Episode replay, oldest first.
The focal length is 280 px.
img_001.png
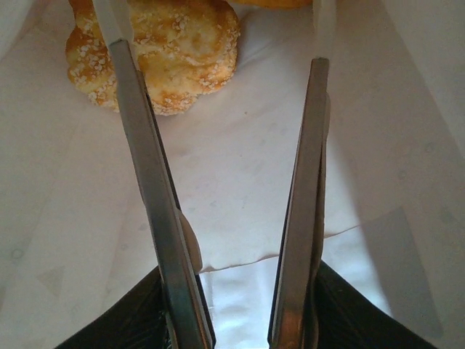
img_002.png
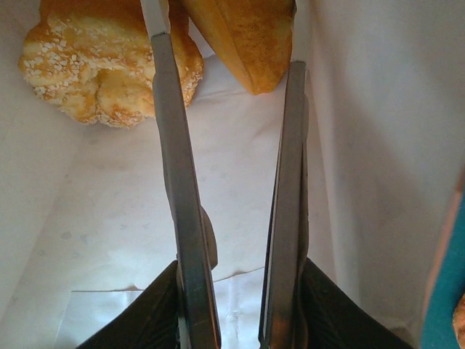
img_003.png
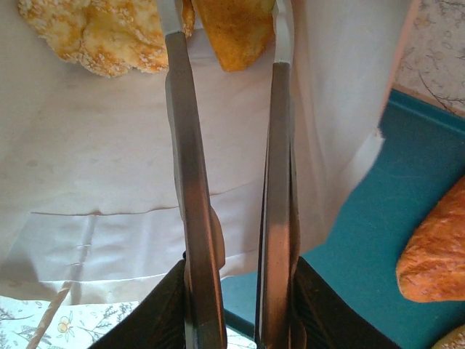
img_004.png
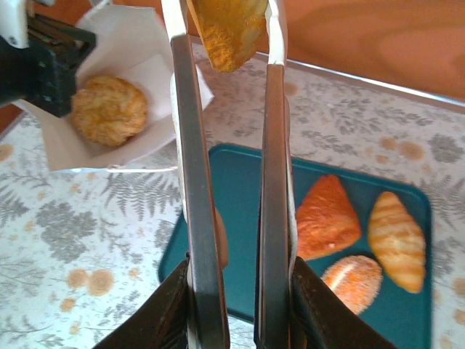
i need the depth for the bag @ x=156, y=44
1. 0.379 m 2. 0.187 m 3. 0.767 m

1. 0.379 m

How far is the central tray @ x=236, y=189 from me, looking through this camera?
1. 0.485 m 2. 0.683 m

1. 0.485 m

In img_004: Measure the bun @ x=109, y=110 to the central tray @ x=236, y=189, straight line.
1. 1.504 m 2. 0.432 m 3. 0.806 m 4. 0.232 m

4. 0.232 m

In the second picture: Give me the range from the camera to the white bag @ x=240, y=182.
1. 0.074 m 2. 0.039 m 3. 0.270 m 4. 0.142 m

3. 0.270 m

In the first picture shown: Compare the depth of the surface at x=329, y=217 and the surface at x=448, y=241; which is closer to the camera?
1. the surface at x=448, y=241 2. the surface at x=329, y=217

1. the surface at x=448, y=241

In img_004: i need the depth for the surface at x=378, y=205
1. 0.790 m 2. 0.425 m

2. 0.425 m

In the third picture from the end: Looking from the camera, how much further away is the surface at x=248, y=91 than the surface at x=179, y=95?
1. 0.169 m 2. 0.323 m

1. 0.169 m

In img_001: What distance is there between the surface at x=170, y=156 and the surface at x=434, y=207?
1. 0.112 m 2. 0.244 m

2. 0.244 m

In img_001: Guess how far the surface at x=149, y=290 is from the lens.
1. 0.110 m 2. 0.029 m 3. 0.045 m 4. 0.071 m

4. 0.071 m

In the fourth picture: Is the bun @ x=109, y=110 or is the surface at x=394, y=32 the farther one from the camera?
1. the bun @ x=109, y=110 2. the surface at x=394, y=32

2. the surface at x=394, y=32

